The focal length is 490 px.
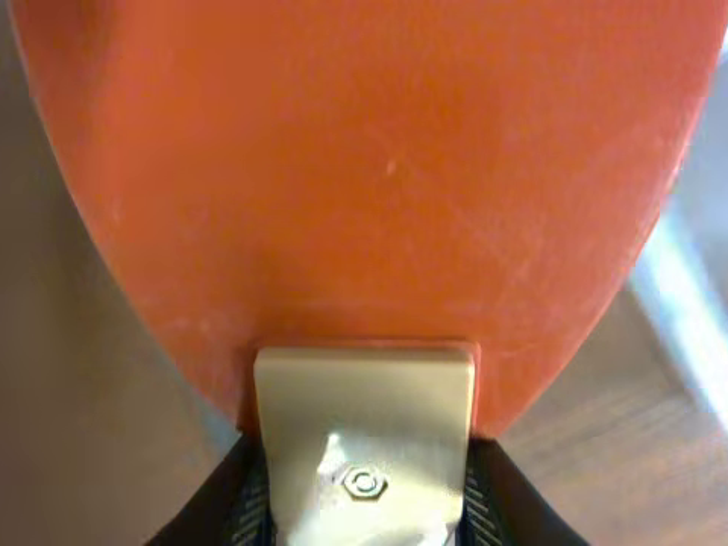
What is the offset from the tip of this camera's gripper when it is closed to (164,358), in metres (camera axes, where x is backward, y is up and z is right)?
(-0.192, -0.016, -0.116)

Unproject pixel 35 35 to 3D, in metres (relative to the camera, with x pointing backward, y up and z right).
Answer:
(-0.070, 0.034, -0.047)

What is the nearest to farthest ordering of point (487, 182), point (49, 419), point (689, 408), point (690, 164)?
point (487, 182) → point (690, 164) → point (689, 408) → point (49, 419)

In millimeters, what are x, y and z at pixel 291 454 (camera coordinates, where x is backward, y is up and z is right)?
(-74, -27, -11)

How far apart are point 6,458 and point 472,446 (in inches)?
14.12

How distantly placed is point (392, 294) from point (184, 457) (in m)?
0.275

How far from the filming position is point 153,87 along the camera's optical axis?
71 millimetres

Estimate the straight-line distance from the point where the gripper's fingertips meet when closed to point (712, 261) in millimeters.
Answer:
221

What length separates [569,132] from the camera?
0.068m

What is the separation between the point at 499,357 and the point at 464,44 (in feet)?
0.147

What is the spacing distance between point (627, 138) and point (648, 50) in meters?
0.012

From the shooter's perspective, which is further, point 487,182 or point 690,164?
point 690,164

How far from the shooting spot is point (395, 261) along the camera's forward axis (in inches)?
2.84

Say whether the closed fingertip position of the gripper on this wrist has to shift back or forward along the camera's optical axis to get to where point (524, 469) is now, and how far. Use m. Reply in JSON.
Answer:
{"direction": "forward", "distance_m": 0.174}

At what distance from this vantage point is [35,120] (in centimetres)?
27.0

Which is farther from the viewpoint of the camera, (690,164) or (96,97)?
(690,164)

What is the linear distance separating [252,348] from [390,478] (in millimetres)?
29

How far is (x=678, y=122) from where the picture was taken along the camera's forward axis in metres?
0.068

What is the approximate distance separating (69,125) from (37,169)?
0.811ft

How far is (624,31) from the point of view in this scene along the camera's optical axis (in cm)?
6.5

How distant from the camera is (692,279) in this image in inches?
9.31

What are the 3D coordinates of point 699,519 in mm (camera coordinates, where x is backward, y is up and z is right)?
(-260, -133, 181)

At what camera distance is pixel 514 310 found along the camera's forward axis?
0.073 metres

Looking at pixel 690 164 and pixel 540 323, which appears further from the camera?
pixel 690 164

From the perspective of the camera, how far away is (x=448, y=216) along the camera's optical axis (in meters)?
0.071

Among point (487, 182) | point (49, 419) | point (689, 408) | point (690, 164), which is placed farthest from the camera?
point (49, 419)

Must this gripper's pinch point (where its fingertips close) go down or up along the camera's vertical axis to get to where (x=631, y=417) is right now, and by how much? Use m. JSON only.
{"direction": "down", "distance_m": 0.042}
